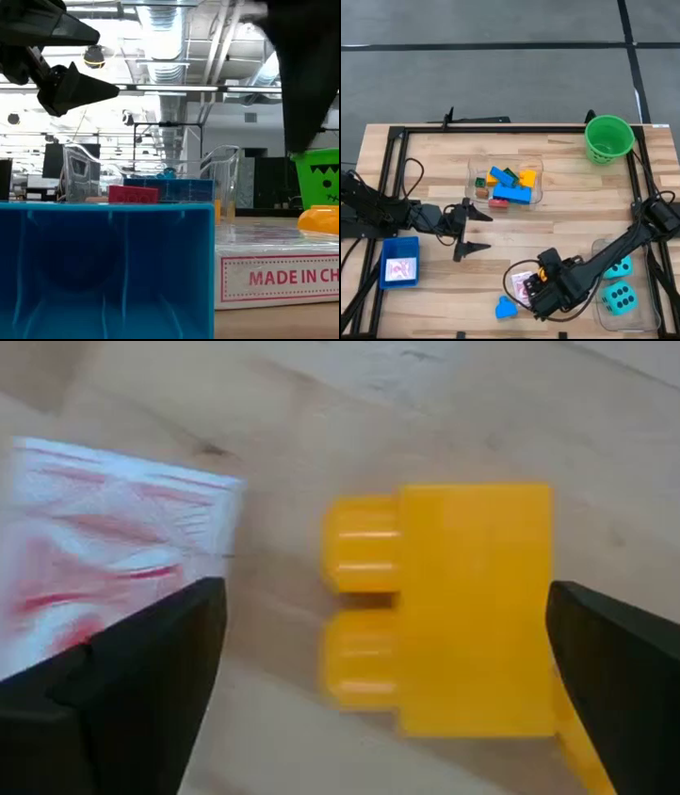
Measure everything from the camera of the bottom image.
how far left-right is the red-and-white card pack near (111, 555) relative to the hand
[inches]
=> left by 2.9
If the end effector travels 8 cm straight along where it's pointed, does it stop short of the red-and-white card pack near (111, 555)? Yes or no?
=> no
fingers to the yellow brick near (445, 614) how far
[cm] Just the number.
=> 3.2
